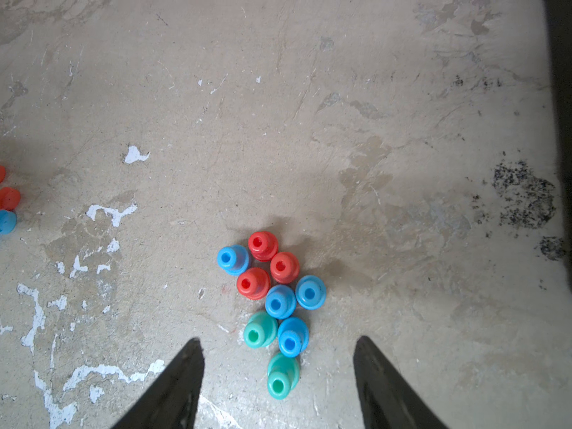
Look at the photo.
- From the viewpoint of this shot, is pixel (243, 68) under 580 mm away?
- Yes
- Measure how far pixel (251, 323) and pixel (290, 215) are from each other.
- 97 mm
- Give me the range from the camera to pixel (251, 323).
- 184 mm
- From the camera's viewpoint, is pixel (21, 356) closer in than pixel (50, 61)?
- Yes
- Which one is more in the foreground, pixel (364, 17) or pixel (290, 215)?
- Pixel (290, 215)
